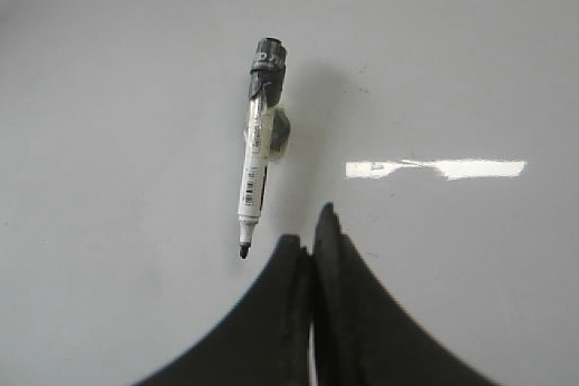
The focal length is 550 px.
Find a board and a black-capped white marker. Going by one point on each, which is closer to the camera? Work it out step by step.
Board: pixel (494, 39), depth ≈ 37.5 cm
Black-capped white marker: pixel (258, 156), depth ≈ 34.1 cm
Comparison: 34.1 < 37.5
Closer: black-capped white marker
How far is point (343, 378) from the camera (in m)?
0.077
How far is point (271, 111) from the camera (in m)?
0.344
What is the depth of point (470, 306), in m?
0.357
